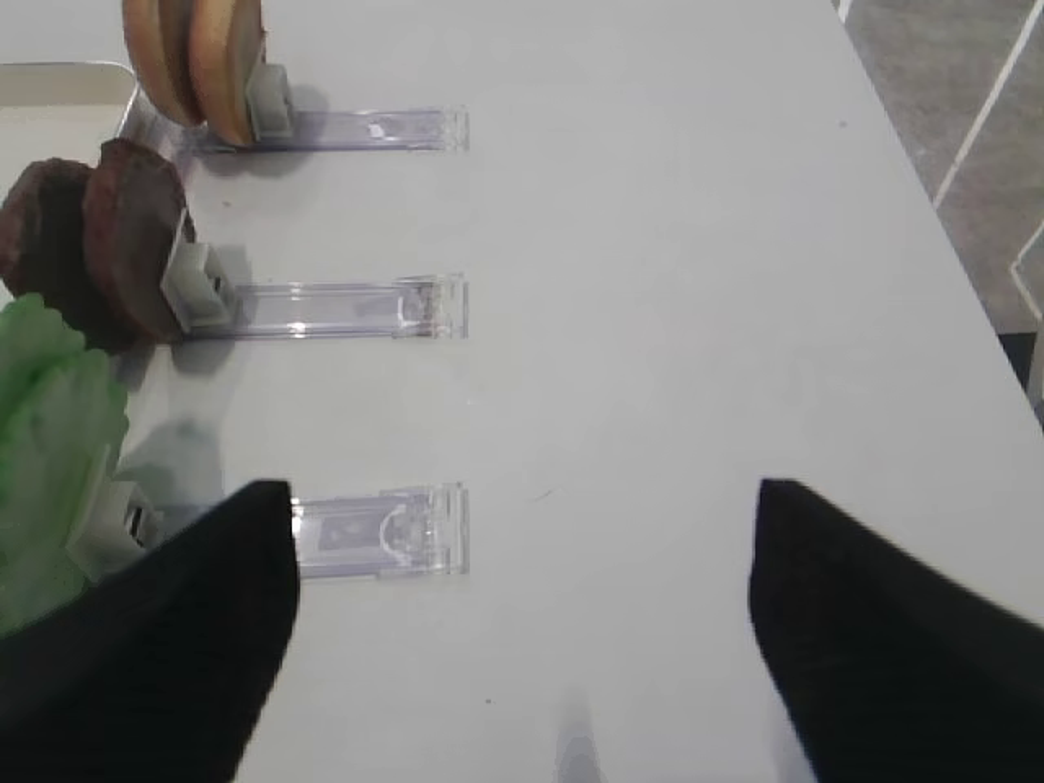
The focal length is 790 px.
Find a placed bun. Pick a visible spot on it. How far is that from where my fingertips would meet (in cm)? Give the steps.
Where the fingertips would meet: at (524, 529), depth ≈ 12.2 cm
Placed bun: at (225, 39), depth ≈ 41.4 cm
Ahead = object depth - fingertip depth = 41.4 - 12.2 = 29.2 cm
Right of the fingertips ≈ -15.5 cm
Down from the fingertips ≈ -19.4 cm
Total distance = √(ahead² + right² + down²) = √(29.2² + (-15.5)² + (-19.4)²) = 38.3 cm
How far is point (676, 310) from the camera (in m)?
0.416
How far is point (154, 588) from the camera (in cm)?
8.6
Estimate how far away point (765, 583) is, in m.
0.115
